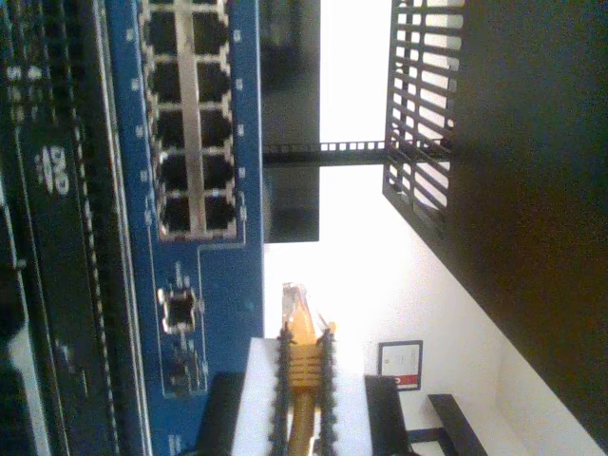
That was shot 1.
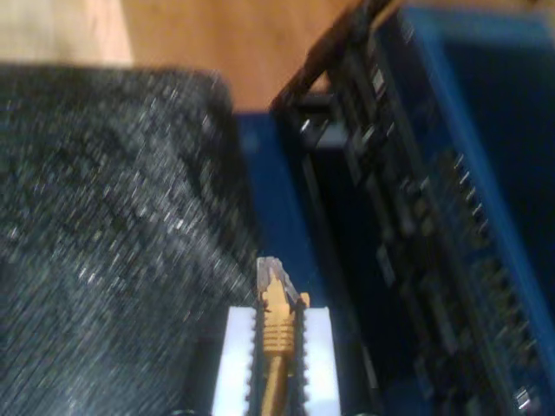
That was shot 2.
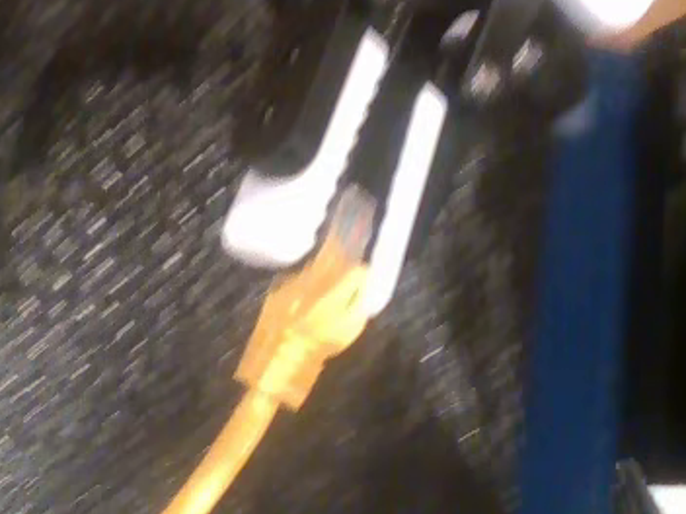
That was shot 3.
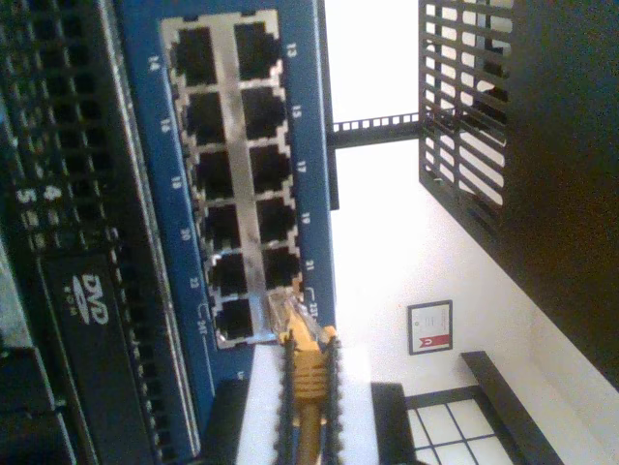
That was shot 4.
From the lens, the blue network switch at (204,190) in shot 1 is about 19 cm away.
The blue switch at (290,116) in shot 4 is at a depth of 14 cm.
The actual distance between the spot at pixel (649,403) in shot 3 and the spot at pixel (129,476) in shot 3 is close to 28 cm.
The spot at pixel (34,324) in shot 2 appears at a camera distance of 45 cm.
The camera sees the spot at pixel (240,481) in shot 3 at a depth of 56 cm.
